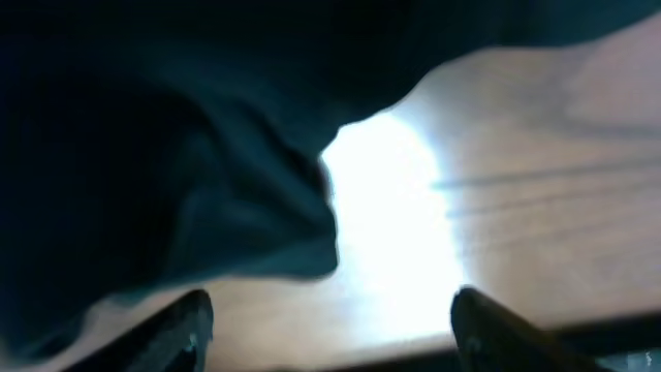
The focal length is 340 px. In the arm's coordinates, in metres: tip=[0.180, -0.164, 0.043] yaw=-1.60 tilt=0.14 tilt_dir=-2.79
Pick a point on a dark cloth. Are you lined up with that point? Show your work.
Dark cloth: at (180, 99)
Where the gripper would land: (324, 199)
Error right in the picture ≈ -0.048 m
Error up in the picture ≈ 0.043 m
Picture right, in the arm's axes = (cos(yaw), sin(yaw)) = (cos(-1.60), sin(-1.60)) = (-0.029, -1.000)
Picture up, in the arm's axes = (-sin(yaw), cos(yaw)) = (1.000, -0.029)
Move = error right × picture right + error up × picture up = -0.048 × (-0.029, -1.000) + 0.043 × (1.000, -0.029) = (0.044, 0.047) m
New position = tip + move = (0.180, -0.164) + (0.044, 0.047) = (0.224, -0.117) m
Distance to move = √(0.044² + 0.047²) = 0.064 m
Lined up (within 0.02 m)? 0.064 ≥ 0.02, so no
